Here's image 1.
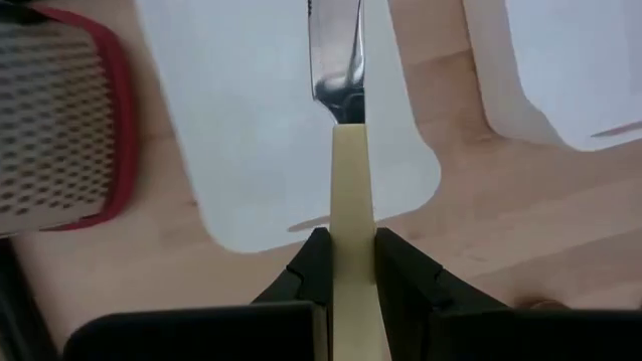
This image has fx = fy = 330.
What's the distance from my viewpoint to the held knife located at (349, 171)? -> 10 centimetres
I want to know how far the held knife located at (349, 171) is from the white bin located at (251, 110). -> 12 centimetres
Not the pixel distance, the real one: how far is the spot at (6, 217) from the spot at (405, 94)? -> 22 centimetres
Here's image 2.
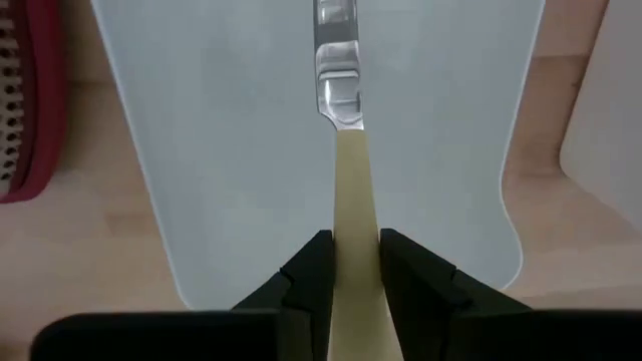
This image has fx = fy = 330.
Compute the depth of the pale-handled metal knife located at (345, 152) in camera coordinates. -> 10 centimetres
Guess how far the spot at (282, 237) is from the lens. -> 21 centimetres
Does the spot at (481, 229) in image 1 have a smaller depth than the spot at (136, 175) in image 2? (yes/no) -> No
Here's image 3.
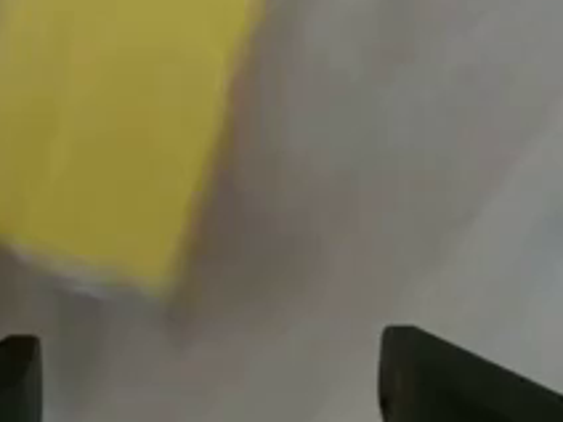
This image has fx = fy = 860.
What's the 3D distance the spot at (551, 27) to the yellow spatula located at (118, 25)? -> 6 centimetres
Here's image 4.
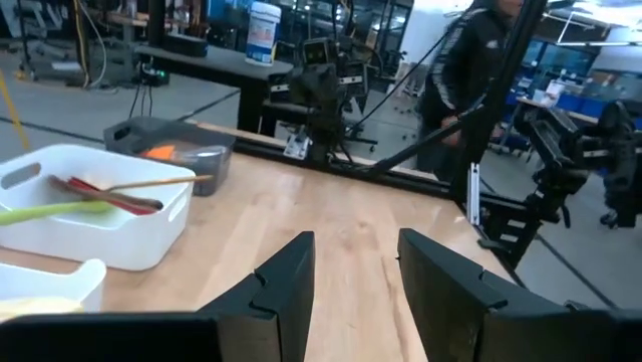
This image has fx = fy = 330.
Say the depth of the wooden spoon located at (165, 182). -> 43 centimetres
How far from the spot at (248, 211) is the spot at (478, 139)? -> 54 centimetres
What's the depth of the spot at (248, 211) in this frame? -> 55 centimetres
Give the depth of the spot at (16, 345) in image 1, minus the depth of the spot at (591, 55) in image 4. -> -387 centimetres
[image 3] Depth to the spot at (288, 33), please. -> 11 centimetres
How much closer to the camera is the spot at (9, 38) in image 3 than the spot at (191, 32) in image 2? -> 6 centimetres
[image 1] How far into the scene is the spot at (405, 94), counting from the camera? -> 20 centimetres
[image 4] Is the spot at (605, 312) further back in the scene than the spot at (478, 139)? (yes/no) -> No
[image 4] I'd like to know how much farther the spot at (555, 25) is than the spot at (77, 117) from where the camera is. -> 128 centimetres
